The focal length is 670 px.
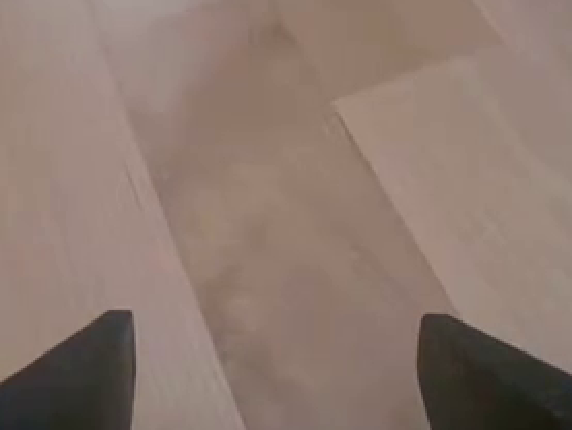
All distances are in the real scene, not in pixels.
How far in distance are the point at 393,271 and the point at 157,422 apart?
2.26 inches

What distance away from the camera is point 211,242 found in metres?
0.15

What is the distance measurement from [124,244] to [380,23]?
0.298 ft

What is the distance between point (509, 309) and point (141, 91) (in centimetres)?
10.3

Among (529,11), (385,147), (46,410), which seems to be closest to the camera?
(46,410)

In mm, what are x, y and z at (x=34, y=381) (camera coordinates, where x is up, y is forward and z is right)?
(-20, 77, -31)

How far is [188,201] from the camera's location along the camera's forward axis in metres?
0.15

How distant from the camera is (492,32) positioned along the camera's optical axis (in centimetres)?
18.0

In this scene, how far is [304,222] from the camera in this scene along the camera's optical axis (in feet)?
0.49

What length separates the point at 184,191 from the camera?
0.507 ft

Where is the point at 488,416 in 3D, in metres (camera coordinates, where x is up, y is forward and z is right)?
(-0.025, 0.083, 0.025)

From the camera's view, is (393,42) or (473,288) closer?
(473,288)

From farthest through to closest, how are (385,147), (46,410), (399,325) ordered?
(385,147) > (399,325) > (46,410)

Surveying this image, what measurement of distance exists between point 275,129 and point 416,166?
34 mm

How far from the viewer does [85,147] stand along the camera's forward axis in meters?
0.16

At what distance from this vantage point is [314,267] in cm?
14.3

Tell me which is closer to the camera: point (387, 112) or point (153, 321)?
point (153, 321)

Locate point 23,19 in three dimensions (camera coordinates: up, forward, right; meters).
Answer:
(0.056, 0.189, -0.076)

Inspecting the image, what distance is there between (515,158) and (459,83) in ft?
0.08

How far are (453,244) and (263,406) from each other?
5.3cm

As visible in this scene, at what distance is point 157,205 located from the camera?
0.15 m

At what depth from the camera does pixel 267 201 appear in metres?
0.15

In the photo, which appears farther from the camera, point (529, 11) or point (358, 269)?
point (529, 11)
